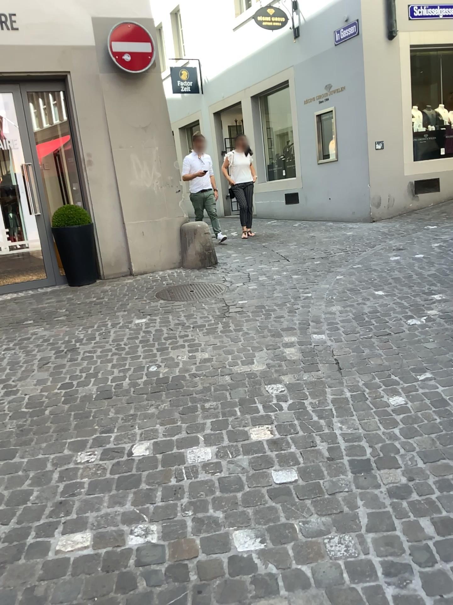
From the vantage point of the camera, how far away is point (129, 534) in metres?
1.82

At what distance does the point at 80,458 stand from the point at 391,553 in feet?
4.58

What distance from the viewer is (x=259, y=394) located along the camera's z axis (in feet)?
9.10

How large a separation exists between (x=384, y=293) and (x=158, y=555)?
3125 millimetres

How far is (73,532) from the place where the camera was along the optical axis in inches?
73.2

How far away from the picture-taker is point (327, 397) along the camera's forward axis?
105 inches

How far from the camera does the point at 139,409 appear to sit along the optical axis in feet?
8.97

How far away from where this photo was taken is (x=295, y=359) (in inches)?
125

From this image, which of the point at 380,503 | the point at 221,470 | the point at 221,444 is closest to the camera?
the point at 380,503

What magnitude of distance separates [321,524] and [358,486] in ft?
0.85

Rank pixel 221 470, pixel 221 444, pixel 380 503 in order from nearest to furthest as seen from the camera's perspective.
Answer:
1. pixel 380 503
2. pixel 221 470
3. pixel 221 444

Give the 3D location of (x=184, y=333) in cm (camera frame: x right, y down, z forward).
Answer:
(-33, 25, 380)

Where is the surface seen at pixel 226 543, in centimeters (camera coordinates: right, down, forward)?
(0, 84, 173)

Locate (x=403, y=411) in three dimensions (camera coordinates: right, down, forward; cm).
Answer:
(86, 54, 244)

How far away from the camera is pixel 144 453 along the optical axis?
7.59ft

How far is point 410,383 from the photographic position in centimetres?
272

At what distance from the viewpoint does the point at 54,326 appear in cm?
427

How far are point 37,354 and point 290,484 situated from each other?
7.66ft

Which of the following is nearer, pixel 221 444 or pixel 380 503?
pixel 380 503

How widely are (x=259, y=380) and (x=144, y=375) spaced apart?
739 millimetres

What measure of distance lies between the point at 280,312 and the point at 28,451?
2260mm
